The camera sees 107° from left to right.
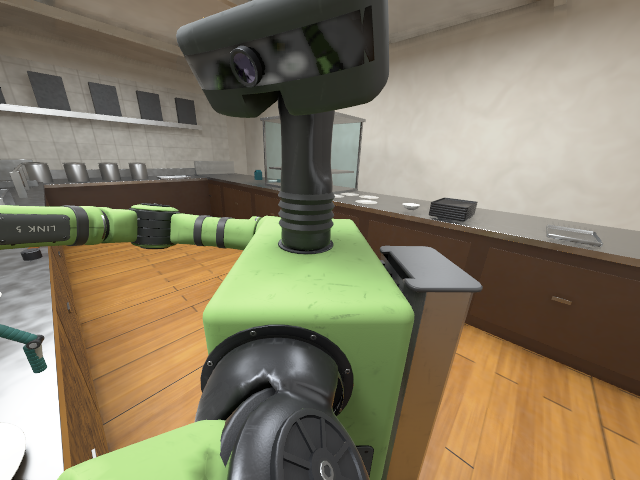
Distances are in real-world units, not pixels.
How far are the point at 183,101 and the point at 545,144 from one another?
6.979 m

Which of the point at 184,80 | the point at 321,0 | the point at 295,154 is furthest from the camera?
the point at 184,80

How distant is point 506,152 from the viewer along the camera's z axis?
10.631ft

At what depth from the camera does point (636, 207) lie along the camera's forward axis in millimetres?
2613

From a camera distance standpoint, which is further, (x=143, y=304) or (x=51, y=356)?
(x=143, y=304)

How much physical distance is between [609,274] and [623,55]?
2.660m

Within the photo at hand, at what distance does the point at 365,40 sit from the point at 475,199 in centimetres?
421.4

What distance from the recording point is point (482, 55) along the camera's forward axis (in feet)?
10.428

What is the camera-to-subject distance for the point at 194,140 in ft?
20.264

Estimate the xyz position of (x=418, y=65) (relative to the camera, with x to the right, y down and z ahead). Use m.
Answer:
(1.549, -2.745, 3.707)

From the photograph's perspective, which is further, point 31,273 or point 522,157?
point 522,157

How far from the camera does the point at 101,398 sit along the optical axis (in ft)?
4.714

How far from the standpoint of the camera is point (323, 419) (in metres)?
0.128

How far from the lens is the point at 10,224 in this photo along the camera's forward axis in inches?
12.30

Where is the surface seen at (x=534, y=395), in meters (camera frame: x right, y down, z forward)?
(1.413, 1.025, 1.553)

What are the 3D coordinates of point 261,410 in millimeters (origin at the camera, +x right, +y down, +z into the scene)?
(-29, 86, 119)

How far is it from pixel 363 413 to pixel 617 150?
13.805 feet

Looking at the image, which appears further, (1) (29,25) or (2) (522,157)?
(1) (29,25)

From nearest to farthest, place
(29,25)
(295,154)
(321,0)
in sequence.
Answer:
(321,0)
(295,154)
(29,25)

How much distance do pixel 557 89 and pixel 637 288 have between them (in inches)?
103.50

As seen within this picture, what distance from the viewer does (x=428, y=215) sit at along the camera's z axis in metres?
2.320

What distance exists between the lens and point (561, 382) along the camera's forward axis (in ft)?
5.421

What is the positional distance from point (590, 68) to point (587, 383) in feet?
10.676
